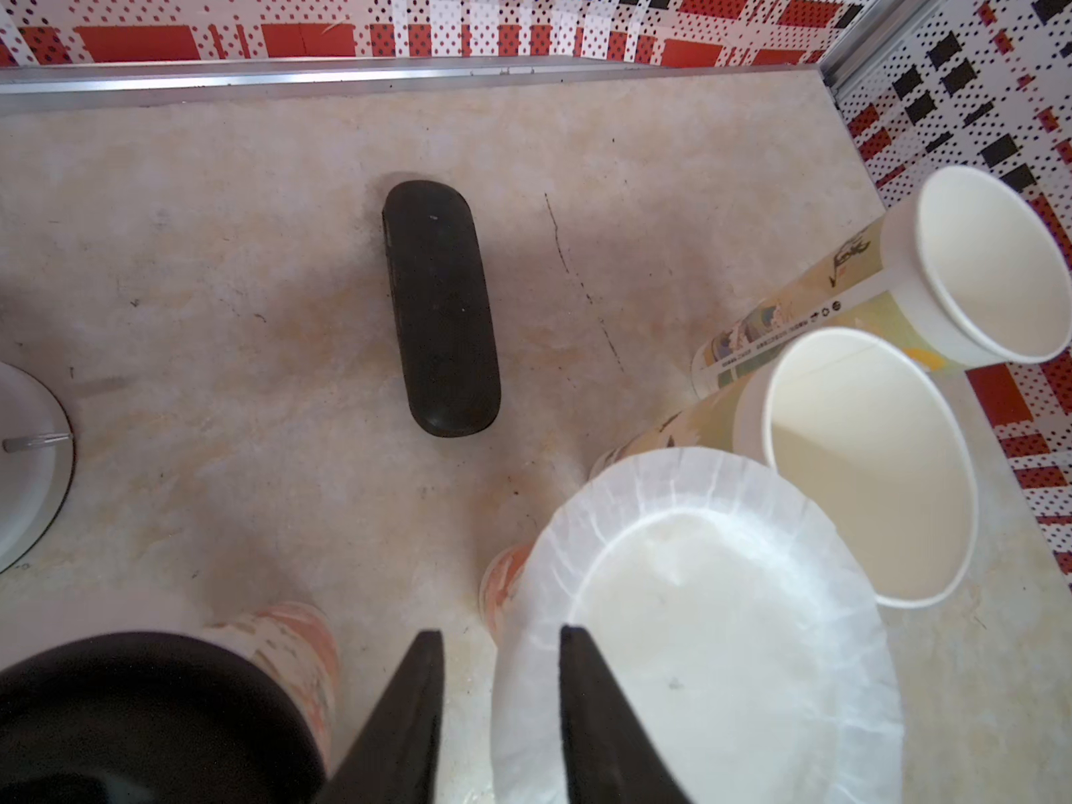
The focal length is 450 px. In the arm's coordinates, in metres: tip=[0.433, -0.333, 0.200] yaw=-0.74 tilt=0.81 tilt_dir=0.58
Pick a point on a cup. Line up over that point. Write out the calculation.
Cup: at (941, 297)
Going straight down, the gripper lands at: (422, 588)
Gap right in the picture ≈ 0.189 m
Gap up in the picture ≈ 0.110 m
Picture right, in the arm's axes = (cos(yaw), sin(yaw)) = (cos(-0.74), sin(-0.74)) = (0.738, -0.674)
Picture up, in the arm's axes = (-sin(yaw), cos(yaw)) = (0.674, 0.738)
Move = gap right × picture right + gap up × picture up = 0.189 × (0.738, -0.674) + 0.110 × (0.674, 0.738) = (0.214, -0.046) m
Goal = tip + move = (0.433, -0.333) + (0.214, -0.046) = (0.647, -0.379) m
Length of the move = √(0.214² + (-0.046)²) = 0.219 m
Lined up already (within 0.02 m)? 0.219 ≥ 0.02, so no
